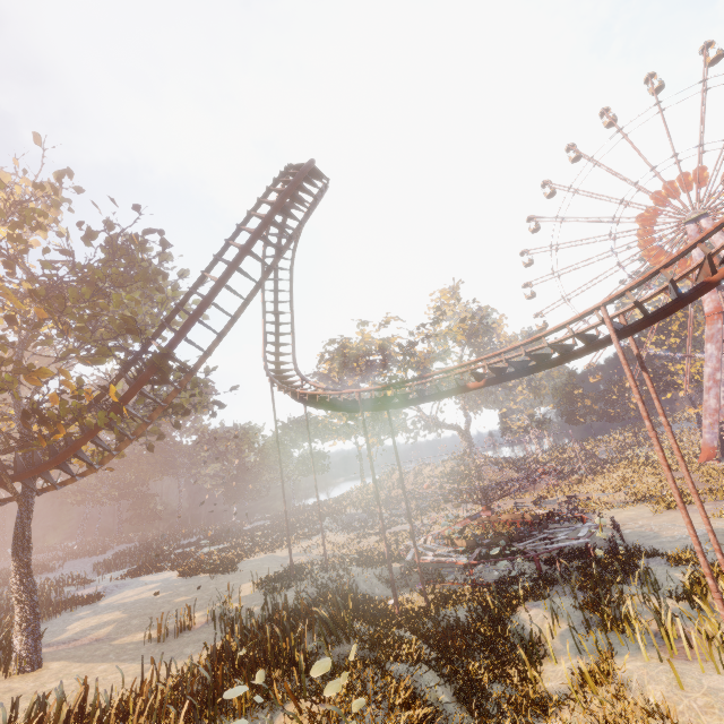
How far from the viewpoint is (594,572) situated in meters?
14.7

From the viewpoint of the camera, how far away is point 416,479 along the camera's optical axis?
2148 inches

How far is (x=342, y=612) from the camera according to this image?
42.0 ft

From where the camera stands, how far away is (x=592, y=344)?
1224 centimetres

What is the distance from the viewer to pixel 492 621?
1334 cm

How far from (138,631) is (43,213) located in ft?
60.5

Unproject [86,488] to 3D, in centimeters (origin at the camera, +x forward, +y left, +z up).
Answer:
(7575, 5764, -2639)

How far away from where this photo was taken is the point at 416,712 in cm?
782

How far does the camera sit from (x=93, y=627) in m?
18.6

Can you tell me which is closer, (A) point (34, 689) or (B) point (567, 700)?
(B) point (567, 700)

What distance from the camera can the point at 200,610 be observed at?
61.2ft

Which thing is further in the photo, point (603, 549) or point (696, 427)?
point (696, 427)

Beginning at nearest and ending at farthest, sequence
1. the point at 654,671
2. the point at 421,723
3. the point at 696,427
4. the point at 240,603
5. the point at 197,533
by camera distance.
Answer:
the point at 421,723 → the point at 654,671 → the point at 240,603 → the point at 197,533 → the point at 696,427

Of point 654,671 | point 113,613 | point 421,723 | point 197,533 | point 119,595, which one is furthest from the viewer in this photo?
point 197,533

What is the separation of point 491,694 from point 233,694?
24.1 ft

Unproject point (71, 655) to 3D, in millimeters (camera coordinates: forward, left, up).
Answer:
(14766, 11836, -11974)

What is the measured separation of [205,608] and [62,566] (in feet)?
133

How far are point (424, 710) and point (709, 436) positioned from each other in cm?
4748

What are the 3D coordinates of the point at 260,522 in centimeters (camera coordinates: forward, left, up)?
(5719, 1599, -2529)

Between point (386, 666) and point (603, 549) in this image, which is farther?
point (603, 549)

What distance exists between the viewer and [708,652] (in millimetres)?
9133

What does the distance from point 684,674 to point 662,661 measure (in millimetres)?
1021

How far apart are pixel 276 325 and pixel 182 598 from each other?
18371 mm
